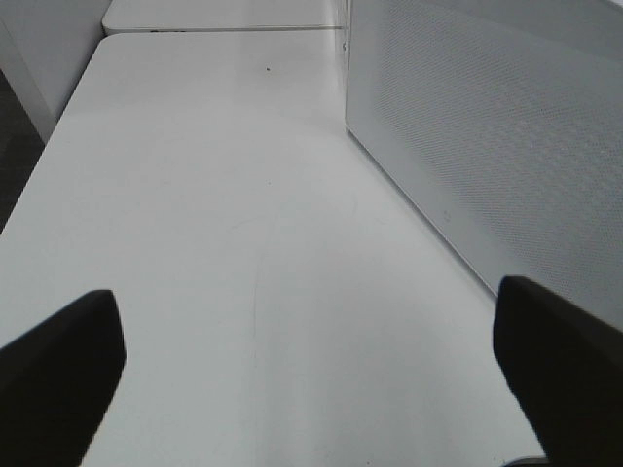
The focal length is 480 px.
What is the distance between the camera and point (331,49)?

Looks like 26 in.

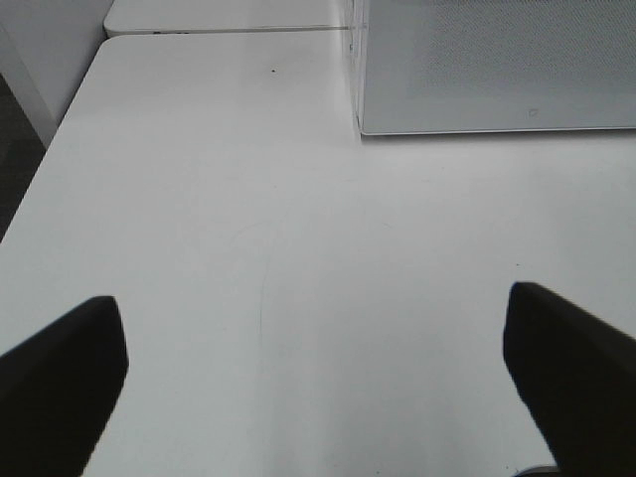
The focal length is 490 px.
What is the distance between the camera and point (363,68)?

Looks like 19 in.

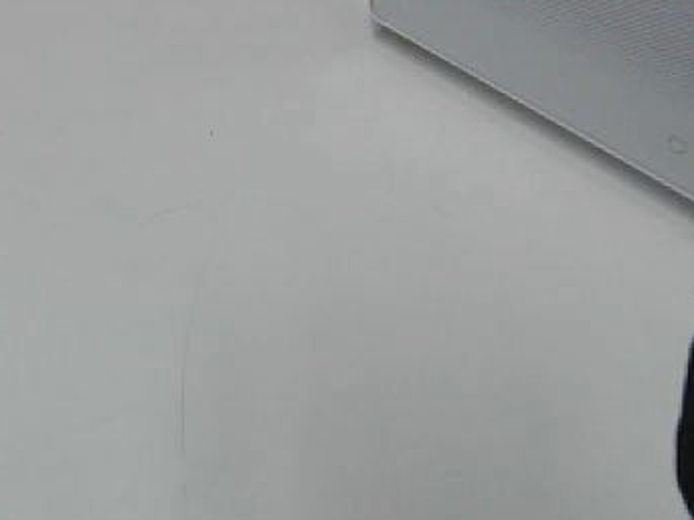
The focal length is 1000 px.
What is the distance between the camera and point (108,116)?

Looks like 20 in.

